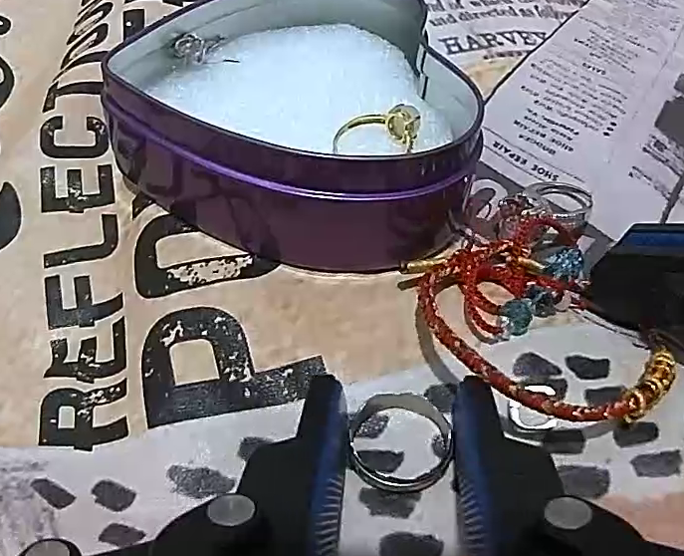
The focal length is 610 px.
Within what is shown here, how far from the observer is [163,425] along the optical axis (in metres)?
0.123

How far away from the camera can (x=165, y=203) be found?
6.29 inches

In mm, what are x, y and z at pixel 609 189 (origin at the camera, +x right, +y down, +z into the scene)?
(81, -26, 172)

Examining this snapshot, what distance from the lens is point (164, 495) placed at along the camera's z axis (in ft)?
0.368

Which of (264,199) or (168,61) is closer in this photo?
(264,199)

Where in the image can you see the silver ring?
(399, 443)

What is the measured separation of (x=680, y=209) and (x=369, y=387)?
0.115 m

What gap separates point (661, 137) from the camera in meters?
0.189

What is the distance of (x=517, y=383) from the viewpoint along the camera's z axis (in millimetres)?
128

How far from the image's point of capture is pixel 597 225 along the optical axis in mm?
164

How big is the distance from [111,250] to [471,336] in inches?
3.92

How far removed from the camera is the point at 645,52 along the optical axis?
0.222 meters

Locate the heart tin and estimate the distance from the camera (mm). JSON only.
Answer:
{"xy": [293, 199], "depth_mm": 135}

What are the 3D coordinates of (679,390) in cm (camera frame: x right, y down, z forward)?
(7.7, 2.7, 12.4)

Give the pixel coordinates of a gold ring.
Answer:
(382, 127)

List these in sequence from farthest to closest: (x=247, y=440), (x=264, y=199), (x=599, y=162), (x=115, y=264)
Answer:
(x=599, y=162)
(x=115, y=264)
(x=264, y=199)
(x=247, y=440)

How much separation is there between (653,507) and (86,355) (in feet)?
0.437

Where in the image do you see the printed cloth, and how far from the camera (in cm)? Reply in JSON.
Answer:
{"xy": [4, 299], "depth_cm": 15.2}

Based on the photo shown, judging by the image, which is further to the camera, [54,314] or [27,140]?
[27,140]

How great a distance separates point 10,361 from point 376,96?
0.122 metres

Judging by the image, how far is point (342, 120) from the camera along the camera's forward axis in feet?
0.517
